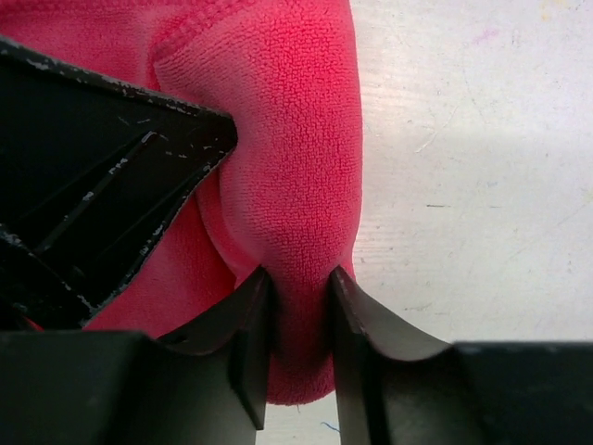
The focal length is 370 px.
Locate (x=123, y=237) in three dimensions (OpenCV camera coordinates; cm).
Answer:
(-5.2, 0.3, 10.5)

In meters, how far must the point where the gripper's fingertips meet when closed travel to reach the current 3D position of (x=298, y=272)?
0.024

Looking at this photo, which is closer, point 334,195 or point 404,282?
point 334,195

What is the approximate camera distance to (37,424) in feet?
0.096

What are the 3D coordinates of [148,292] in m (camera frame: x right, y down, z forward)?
(-0.069, 0.028, 0.161)

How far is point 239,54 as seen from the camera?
11.5cm

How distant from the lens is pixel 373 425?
6.5cm

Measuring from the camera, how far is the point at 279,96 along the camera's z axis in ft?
0.379

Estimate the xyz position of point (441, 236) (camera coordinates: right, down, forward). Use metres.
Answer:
(0.074, 0.005, 0.196)

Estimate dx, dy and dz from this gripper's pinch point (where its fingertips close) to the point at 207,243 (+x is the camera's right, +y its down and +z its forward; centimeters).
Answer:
(-4.1, -1.1, 0.9)

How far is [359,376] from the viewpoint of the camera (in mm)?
67

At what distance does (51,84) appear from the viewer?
0.080 metres

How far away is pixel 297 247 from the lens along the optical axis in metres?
0.124

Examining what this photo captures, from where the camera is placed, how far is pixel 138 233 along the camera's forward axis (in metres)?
0.107

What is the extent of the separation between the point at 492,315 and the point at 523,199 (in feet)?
0.231

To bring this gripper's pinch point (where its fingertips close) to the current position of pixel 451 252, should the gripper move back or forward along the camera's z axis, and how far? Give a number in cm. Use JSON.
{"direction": "forward", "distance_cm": 5.0}

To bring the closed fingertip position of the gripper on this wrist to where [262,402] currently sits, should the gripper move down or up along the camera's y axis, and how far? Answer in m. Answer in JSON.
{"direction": "down", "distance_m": 0.035}

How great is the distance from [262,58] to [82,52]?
0.079 meters

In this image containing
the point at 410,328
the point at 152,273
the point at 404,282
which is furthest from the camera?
the point at 404,282

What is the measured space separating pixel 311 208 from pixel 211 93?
5.3 centimetres

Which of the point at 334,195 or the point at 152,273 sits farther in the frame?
the point at 152,273

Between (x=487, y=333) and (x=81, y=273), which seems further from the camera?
(x=487, y=333)

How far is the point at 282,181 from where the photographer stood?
0.399 ft

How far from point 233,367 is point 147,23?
133 mm

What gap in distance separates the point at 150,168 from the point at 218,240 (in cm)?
4.8

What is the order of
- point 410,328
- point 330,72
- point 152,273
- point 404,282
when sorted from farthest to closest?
point 404,282 > point 152,273 > point 330,72 > point 410,328

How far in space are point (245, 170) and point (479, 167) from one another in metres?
0.129
